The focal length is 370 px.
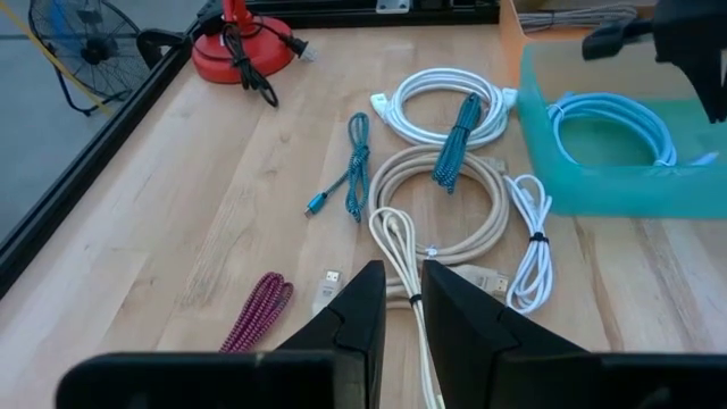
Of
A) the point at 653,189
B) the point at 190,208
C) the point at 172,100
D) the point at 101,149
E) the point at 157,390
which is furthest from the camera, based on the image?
the point at 172,100

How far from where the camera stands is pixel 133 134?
446 mm

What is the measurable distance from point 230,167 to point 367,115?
0.530 feet

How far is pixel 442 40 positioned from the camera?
0.527 meters

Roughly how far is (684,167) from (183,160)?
46.0 cm

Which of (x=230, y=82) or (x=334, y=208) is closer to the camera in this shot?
(x=334, y=208)

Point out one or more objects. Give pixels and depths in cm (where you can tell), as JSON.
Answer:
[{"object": "maroon cable", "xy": [256, 318]}, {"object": "teal bin", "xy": [619, 193], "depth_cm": 29.0}, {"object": "teal cable", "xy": [354, 160]}, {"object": "beige cable", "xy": [400, 243]}, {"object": "white coil", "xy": [437, 96], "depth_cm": 44.3}, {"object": "USB cable", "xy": [608, 126]}]

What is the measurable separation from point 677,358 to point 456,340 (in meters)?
0.043

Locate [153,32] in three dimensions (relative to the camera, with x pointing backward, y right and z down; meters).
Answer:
(-0.537, -0.314, -0.259)

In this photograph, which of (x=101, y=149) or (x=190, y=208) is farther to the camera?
(x=101, y=149)

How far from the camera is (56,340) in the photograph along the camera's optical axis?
28.6 cm

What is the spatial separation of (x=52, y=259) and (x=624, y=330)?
47.9cm

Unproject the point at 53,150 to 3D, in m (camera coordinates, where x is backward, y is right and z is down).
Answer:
(-1.824, -1.566, -0.289)

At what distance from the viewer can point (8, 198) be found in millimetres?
1630

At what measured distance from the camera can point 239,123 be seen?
0.442m

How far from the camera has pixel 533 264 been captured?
28.1 cm

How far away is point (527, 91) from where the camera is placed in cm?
37.4

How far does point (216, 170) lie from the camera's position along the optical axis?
1.290 feet
